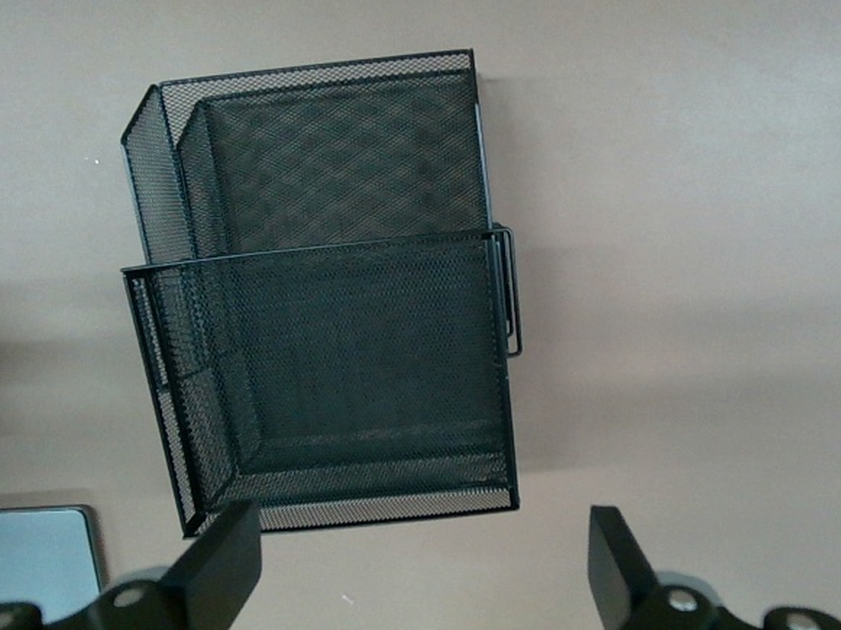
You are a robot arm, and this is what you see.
Operator: Which side would I find the basket @ column 335, row 342 on relative to my fingers, left or right? Tell me briefly.
Robot: Horizontally, the basket @ column 335, row 342 is offset from the gripper to the left.
